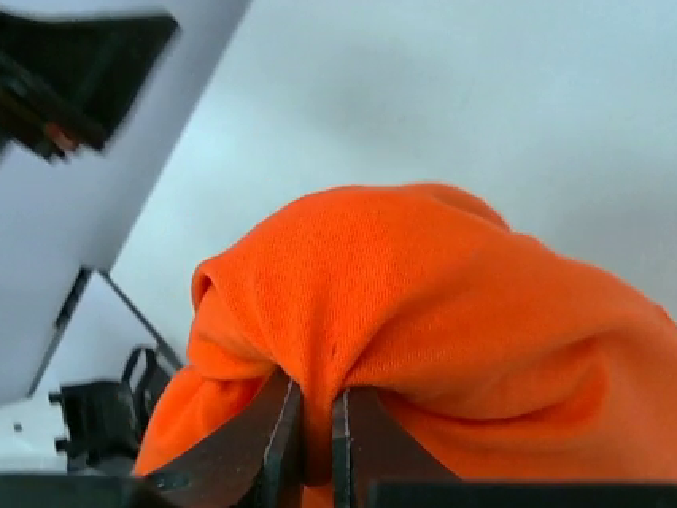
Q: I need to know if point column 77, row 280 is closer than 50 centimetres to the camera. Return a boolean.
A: False
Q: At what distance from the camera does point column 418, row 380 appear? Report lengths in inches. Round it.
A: Somewhere near 5 inches.
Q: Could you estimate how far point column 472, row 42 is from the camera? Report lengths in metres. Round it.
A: Around 0.58 metres.
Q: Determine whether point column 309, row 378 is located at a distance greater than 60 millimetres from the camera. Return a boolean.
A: True
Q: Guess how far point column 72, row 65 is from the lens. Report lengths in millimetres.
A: Estimated at 314 millimetres.
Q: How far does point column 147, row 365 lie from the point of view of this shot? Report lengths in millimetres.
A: Roughly 722 millimetres.
